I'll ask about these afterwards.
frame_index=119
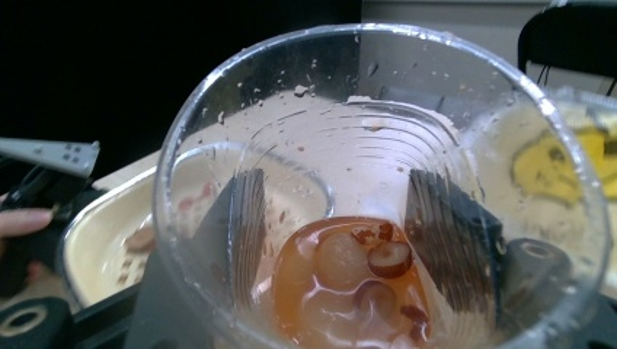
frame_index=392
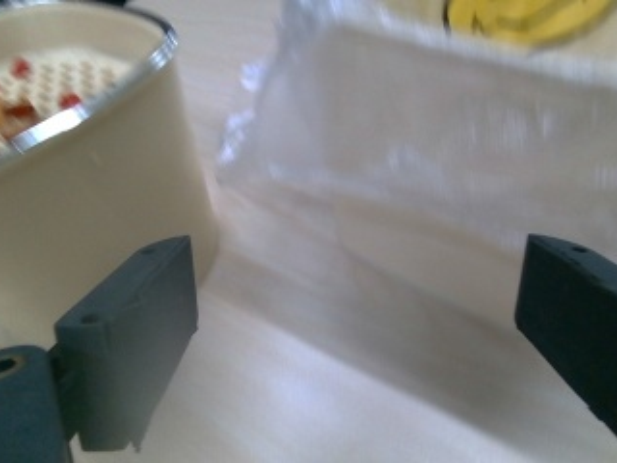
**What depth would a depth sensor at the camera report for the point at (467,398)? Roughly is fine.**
Around 8 inches.

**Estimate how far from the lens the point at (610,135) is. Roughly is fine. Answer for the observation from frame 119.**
It's 8 inches away.

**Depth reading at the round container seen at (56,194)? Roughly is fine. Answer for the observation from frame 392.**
That's 6 inches.

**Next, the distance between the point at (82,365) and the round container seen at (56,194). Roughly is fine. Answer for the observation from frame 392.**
I get 5 inches.

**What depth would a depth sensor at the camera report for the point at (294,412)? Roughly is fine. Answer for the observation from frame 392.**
That's 8 inches.

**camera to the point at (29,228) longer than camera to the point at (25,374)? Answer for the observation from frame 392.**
Yes.

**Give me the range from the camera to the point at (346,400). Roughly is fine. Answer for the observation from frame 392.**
Estimated at 8 inches.

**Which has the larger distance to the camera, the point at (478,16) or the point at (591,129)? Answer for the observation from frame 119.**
The point at (478,16) is further.

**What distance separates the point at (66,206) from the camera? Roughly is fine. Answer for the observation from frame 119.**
It's roughly 12 inches from the lens.

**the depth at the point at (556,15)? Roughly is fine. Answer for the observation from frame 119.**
Around 31 inches.

